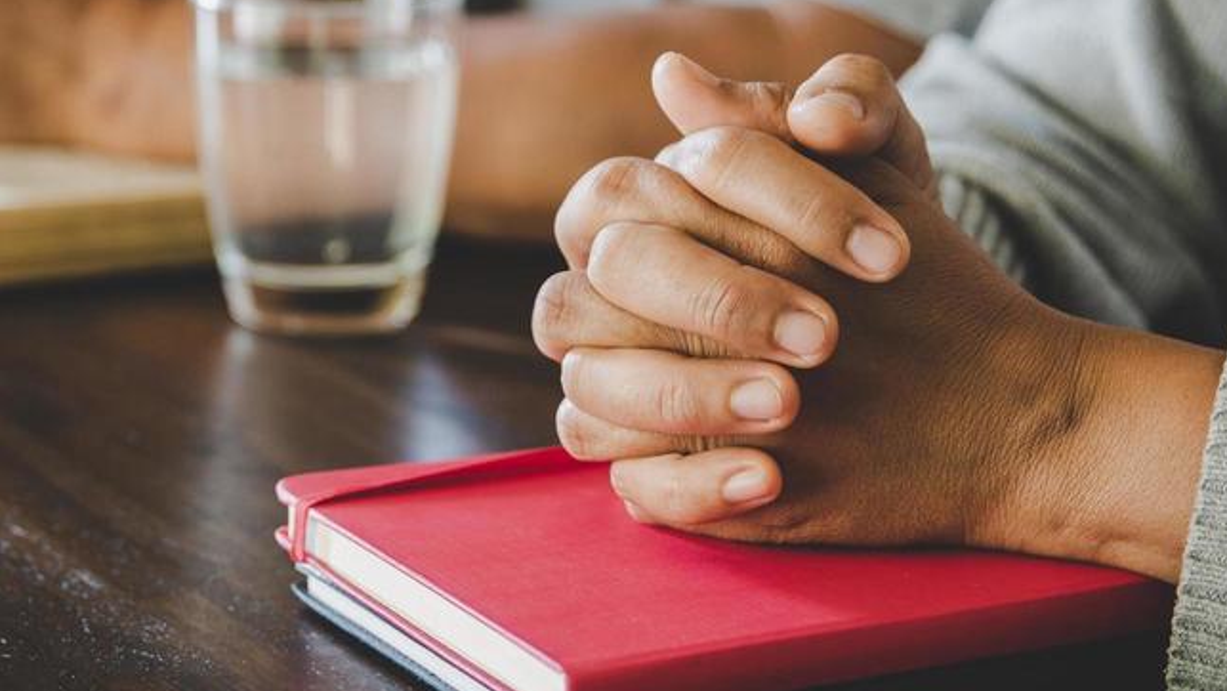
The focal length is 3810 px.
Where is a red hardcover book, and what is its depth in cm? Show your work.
Location: (647, 602)
Endpoints: (292, 560), (1151, 627)
Span in the image = √((1151 - 292)² + (627 - 560)²) = 862 px
Actual span ≈ 18.2 cm
Distance = focal length · actual span / span in the image = 3810 · 18.2 / 862 = 80.4 cm
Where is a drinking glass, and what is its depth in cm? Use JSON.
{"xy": [325, 136], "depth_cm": 104.1}
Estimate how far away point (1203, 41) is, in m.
1.025
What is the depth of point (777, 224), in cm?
85.0
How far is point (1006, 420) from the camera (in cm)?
84.1
